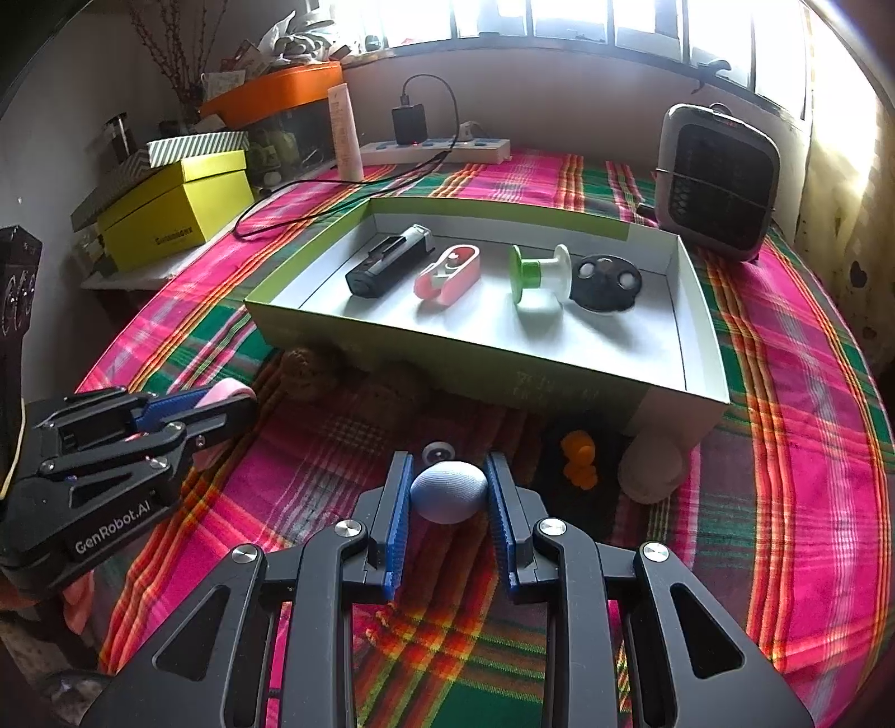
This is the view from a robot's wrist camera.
Input: If I add a logo on one half, which half keeps it off the part of the green-rimmed box at (648, 365), right or left? Format: JSON
Output: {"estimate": "left"}
Input: Viewed upside down, would the pink clip look lower in the photo than the power strip? Format: JSON
Output: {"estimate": "no"}
Input: For a person standing where the camera is and facing the same way, which hand, right or left, is farther from the green-rimmed box at (648, 365)? Format: JSON
Output: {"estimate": "left"}
Input: Is the yellow box at (184, 203) more or less of a hazard to an arm working on the left side of the view than to one on the right? Format: JSON
Output: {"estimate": "more"}
